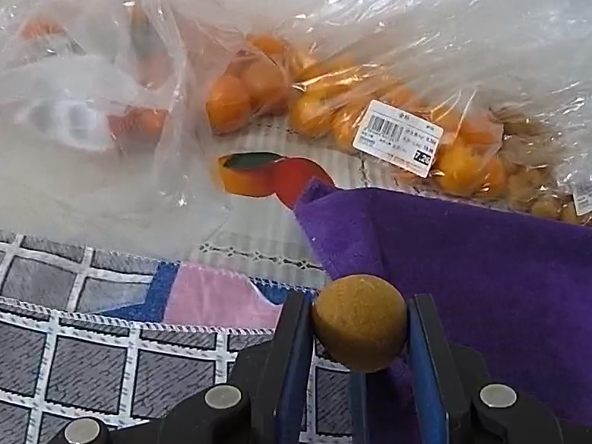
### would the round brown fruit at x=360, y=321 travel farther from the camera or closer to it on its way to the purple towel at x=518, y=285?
farther

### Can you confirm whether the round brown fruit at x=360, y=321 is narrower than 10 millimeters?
no

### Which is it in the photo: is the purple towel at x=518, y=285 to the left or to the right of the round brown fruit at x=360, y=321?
right

